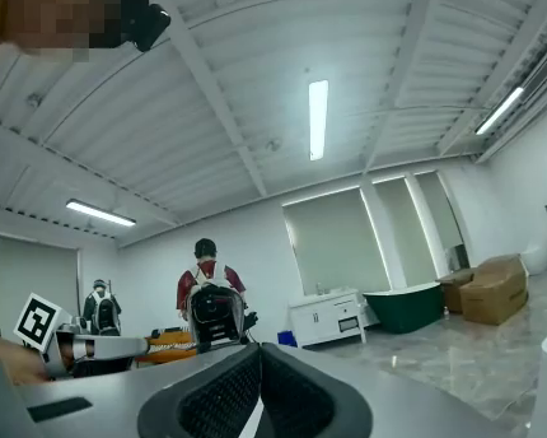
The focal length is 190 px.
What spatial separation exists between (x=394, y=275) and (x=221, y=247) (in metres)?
3.205

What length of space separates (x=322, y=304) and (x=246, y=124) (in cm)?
256.0

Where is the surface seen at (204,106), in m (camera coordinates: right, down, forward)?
(-0.679, -1.166, 1.790)

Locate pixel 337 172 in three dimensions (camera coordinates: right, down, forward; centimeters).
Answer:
(115.7, -85.3, 342.6)

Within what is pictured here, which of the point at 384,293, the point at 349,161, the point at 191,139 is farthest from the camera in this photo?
the point at 349,161

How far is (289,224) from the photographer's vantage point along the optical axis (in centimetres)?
358.2

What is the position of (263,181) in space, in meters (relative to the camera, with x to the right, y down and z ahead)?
(-0.167, -0.679, 3.470)

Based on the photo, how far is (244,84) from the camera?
1.704 metres

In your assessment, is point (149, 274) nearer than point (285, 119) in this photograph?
No

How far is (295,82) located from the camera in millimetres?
1792

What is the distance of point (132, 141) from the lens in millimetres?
1835

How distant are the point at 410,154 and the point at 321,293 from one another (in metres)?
3.128

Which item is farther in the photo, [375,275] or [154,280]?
[154,280]

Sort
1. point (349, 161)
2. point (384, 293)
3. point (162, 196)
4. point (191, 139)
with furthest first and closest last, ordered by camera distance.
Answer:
point (349, 161) → point (162, 196) → point (384, 293) → point (191, 139)

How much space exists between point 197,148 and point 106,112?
1.117 meters

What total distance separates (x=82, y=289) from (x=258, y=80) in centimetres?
466.6

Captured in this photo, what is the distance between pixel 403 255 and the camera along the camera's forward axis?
3.114 meters

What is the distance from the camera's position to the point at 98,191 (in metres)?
2.099

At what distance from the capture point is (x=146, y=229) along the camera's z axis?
3753 millimetres

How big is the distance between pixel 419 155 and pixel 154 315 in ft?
20.598

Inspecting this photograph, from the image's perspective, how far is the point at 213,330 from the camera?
3.561ft

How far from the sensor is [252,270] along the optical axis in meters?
3.375
